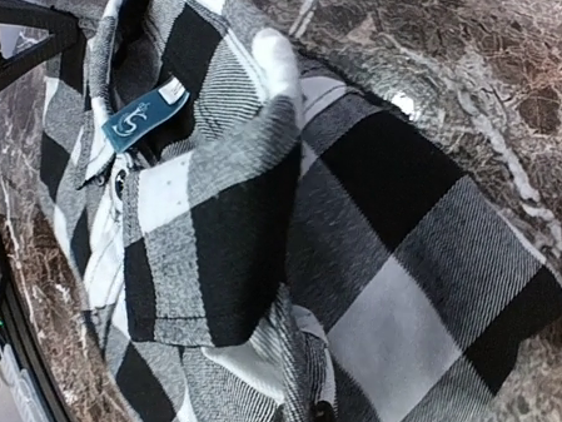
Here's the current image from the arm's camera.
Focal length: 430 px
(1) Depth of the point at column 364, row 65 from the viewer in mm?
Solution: roughly 175 mm
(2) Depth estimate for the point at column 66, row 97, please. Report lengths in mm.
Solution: roughly 224 mm
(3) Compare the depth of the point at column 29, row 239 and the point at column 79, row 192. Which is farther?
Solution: the point at column 29, row 239
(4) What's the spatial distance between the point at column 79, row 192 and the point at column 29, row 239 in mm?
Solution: roughly 232 mm
